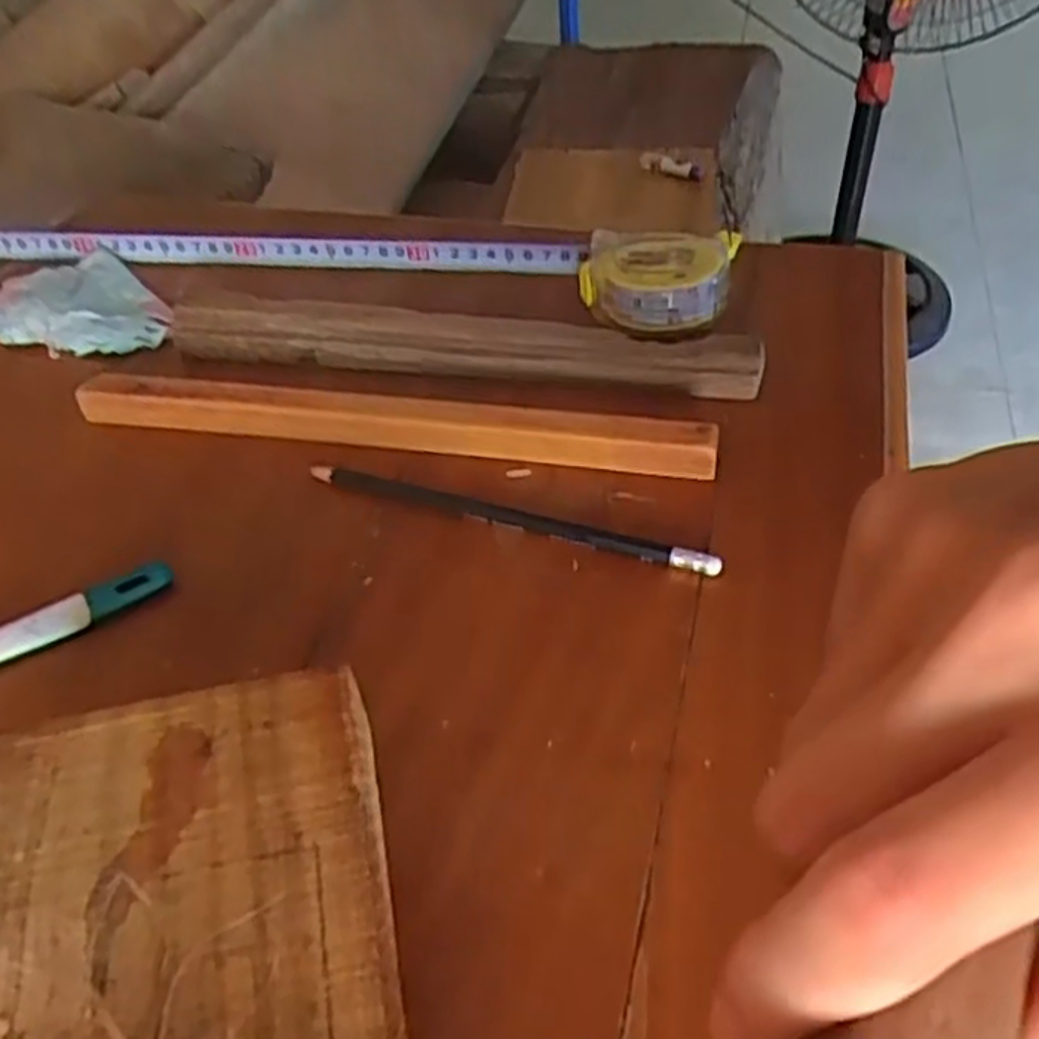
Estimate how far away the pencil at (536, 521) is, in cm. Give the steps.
Opposite edges: (312, 469), (723, 568)
Actual size across the line of sight ~ 17.1 cm
Size in pixels = sqrt((723 - 312)**2 + (568 - 469)**2) = 423 px
Focal length ~ 970 px
Depth = focal length * actual size / size in pixels = 970 * 17.1 / 423 = 39.2 cm
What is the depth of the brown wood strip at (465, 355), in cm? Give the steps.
Opposite edges: (171, 322), (763, 370)
Actual size across the line of sight ~ 28.6 cm
Size in pixels = sqrt((763 - 171)**2 + (370 - 322)**2) = 594 px
Depth = focal length * actual size / size in pixels = 970 * 28.6 / 594 = 46.7 cm
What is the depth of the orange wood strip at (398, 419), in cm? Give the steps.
Opposite edges: (76, 395), (717, 451)
Actual size across the line of sight ~ 28.6 cm
Size in pixels = sqrt((717 - 76)**2 + (451 - 395)**2) = 643 px
Depth = focal length * actual size / size in pixels = 970 * 28.6 / 643 = 43.1 cm
